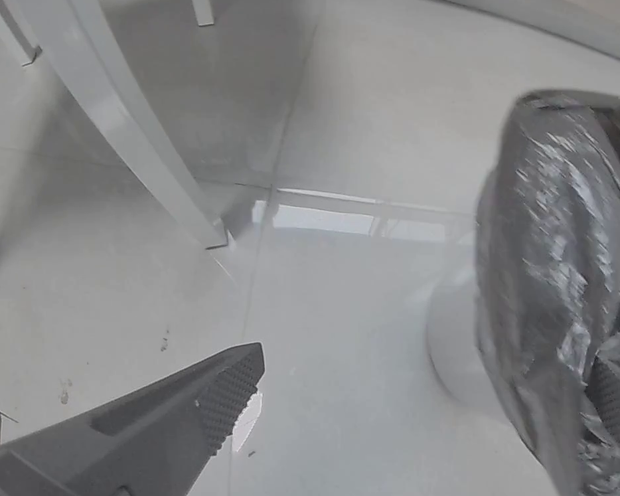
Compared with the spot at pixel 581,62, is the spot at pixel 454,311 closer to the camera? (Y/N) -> Y
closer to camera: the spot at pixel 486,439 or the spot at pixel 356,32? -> spot at pixel 486,439
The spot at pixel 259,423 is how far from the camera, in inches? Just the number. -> 13.0
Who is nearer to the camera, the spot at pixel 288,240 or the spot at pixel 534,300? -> spot at pixel 534,300
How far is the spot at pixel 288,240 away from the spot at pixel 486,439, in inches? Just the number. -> 11.9
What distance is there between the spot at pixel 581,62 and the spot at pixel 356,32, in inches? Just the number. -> 19.0
